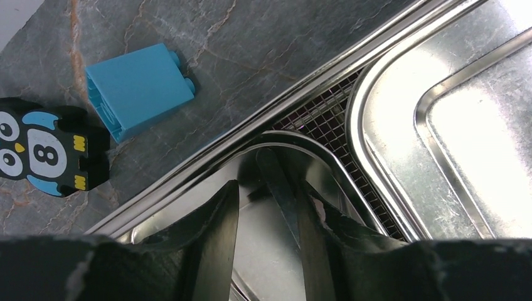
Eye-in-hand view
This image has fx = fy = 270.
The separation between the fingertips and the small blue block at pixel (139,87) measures 8.0 cm.
